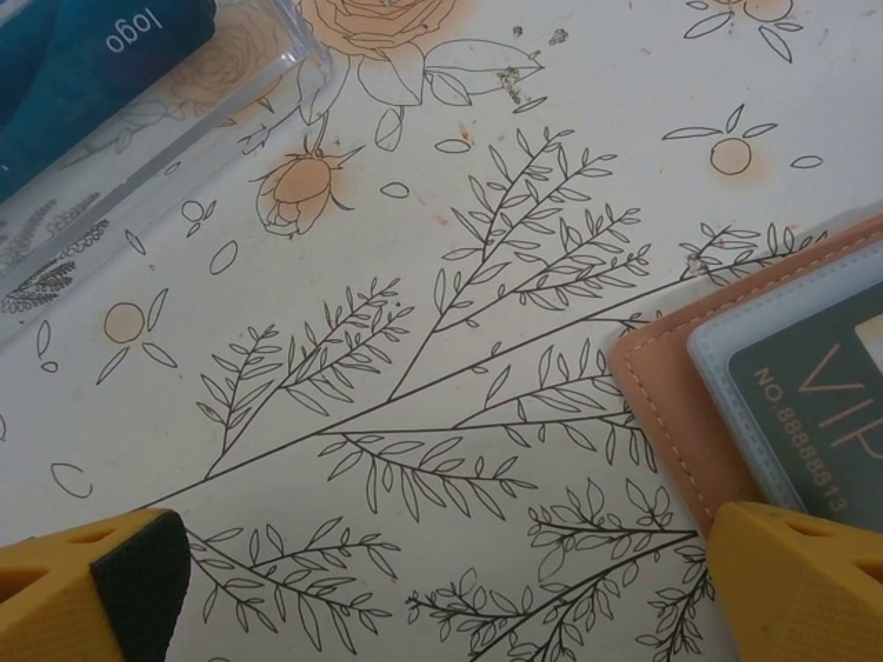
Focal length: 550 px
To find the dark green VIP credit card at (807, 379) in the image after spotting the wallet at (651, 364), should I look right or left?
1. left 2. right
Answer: 2
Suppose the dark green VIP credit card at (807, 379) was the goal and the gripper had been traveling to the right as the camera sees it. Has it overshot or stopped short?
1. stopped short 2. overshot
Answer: 1
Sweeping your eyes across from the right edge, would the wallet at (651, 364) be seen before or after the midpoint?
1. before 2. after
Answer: 1
